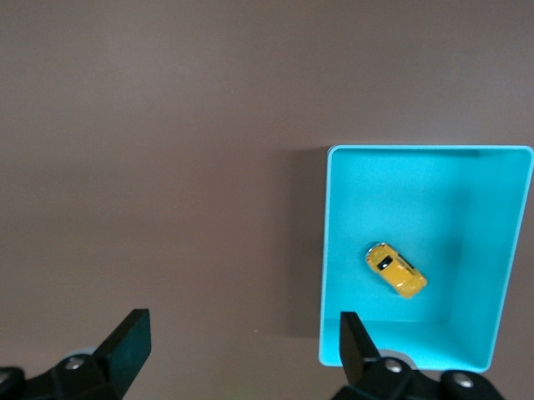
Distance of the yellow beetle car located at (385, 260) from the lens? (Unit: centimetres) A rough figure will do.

Depth: 49 centimetres.

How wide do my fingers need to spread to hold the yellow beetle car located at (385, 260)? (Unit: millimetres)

Something like 44 millimetres.

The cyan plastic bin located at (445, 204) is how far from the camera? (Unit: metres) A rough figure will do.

0.49 metres or so.

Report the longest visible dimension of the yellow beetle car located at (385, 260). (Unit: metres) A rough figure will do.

Around 0.10 metres long.

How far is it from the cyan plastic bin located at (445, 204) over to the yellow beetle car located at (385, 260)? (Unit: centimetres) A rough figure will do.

13 centimetres or so.

